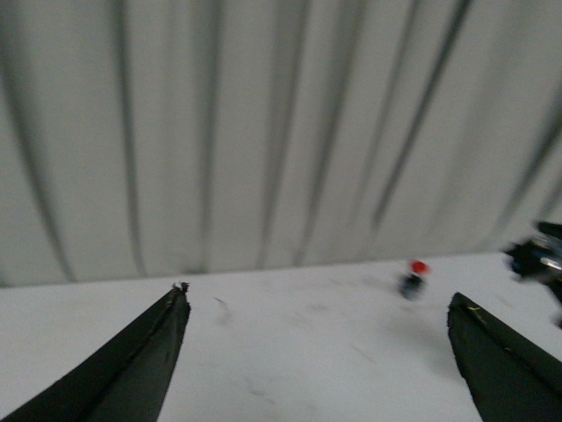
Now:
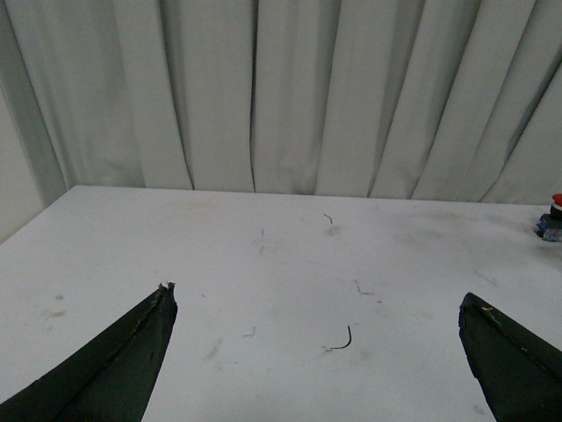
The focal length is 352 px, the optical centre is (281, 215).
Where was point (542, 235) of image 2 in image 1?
[405, 295]
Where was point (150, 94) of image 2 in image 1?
[5, 196]
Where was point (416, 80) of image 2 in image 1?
[292, 174]
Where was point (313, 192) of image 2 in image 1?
[203, 270]
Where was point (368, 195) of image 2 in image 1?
[257, 268]
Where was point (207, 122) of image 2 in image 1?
[81, 219]
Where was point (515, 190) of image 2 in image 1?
[383, 251]
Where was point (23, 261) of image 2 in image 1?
out of view
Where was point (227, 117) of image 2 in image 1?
[104, 213]
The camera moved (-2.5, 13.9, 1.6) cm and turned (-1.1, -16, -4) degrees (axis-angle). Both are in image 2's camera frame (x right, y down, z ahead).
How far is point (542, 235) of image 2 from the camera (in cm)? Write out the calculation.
Match in image 1: (405, 295)
Lens distortion: small
Without the rotation = (405, 295) rotated by (1.1, 16, 4) degrees = (523, 313)
Parallax in y = 313 − 235 = 78 px
Pixels from centre = 313 − 215 = 98 px
Depth = (focal length × move down − pixels from centre × move ahead) / parallax = (352 × 13.9 − 98 × 1.6) / 78 = (4892.8 − 156.8) / 78 = 4736 / 78 = 60.7 cm
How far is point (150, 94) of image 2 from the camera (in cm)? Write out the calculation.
Match in image 1: (5, 196)
Lens distortion: small
Without the rotation = (5, 196) rotated by (1.1, 16, 4) degrees = (140, 179)
Parallax in y = 179 − 94 = 85 px
Pixels from centre = 179 − 215 = -36 px
Depth = (focal length × move down − pixels from centre × move ahead) / parallax = (352 × 13.9 − (-36) × 1.6) / 85 = (4892.8 − (-57.6)) / 85 = 4950.4 / 85 = 58.2 cm
